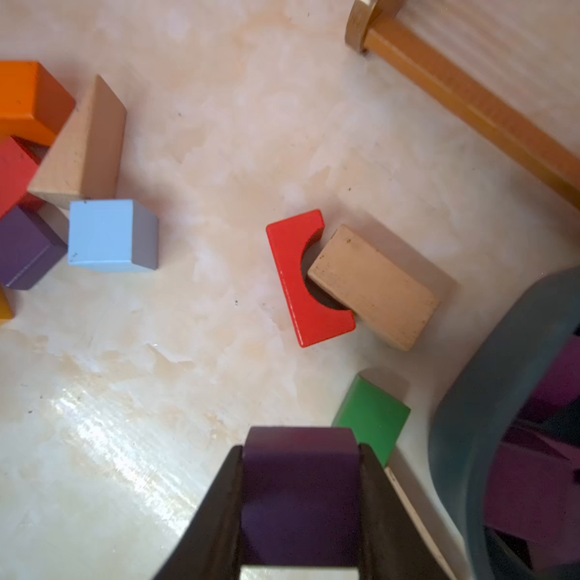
<question>Reading the image from left to right, which do you come to first, the purple brick located at column 21, row 248 or the red arch block located at column 321, row 323?
(1) the red arch block
(2) the purple brick</question>
<answer>(2) the purple brick</answer>
<question>If the purple brick located at column 21, row 248 were knocked straight sideways toward the farther of the photo's left and right edges, which edge would it head for, right or left?
(1) left
(2) right</question>
<answer>(2) right</answer>
<question>If the photo were read like a map with north at the top, which of the green block located at column 373, row 413 or the red arch block located at column 321, row 323 would be further south?
(1) the red arch block
(2) the green block</question>
<answer>(2) the green block</answer>
